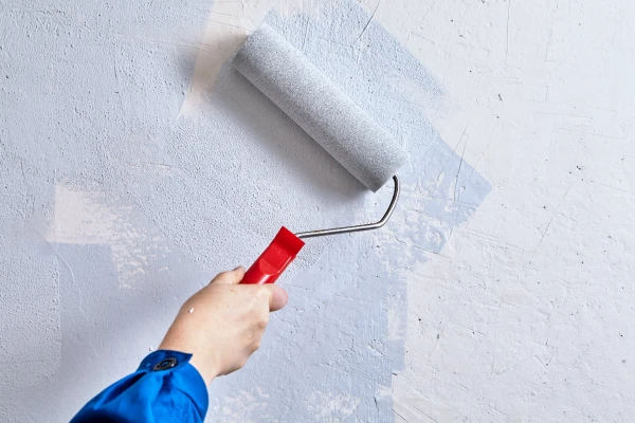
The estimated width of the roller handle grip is 24 millimetres.
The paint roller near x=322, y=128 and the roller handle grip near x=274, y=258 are 130 millimetres apart.
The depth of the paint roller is 787 millimetres.
